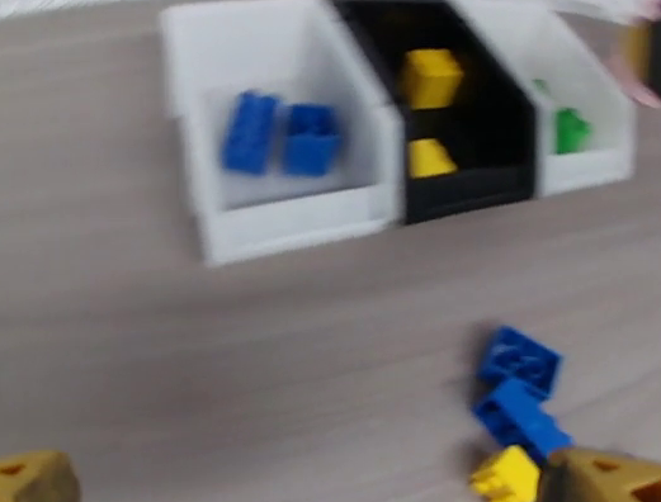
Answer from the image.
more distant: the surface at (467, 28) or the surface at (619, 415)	surface at (467, 28)
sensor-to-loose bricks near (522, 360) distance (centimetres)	30.8
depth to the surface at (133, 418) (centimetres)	26.4
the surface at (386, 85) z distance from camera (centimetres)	32.4
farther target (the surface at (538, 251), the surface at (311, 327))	surface at (538, 251)
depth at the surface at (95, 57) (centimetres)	40.6
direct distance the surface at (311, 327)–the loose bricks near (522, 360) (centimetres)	13.2
